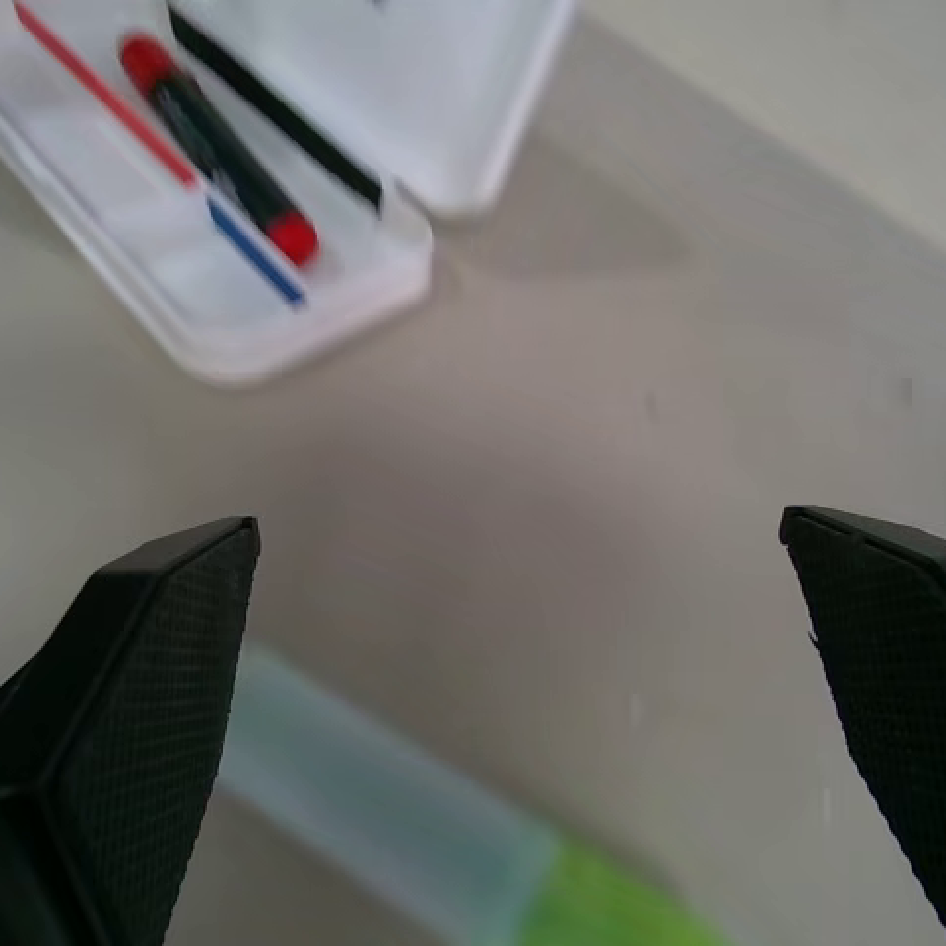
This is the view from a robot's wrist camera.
Q1. How wide is the red marker, so I know how far to open the claw (inches)? Just the number.
A1. 0.6

Q2. Which is nearer to us in this shot, the green highlighter or the red marker?
A2. green highlighter

